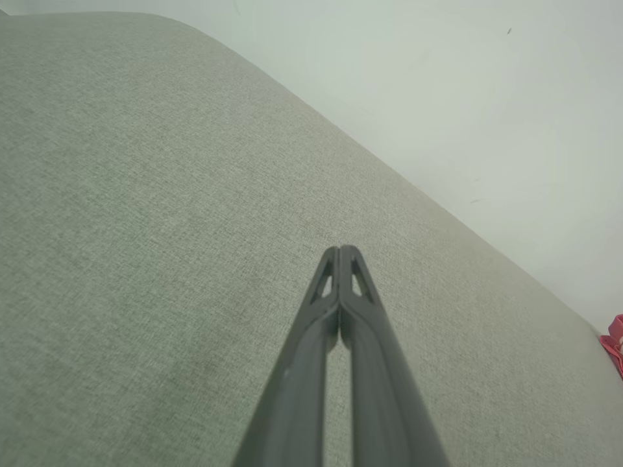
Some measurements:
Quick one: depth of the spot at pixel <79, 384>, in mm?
132 millimetres.
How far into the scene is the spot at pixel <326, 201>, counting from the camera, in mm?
288 millimetres.
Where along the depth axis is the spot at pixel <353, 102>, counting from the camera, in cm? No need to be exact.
61 centimetres.
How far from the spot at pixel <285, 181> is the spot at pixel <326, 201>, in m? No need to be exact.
0.04 metres.
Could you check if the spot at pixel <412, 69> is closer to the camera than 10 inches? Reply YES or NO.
NO.
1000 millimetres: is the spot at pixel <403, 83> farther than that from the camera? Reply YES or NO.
NO.
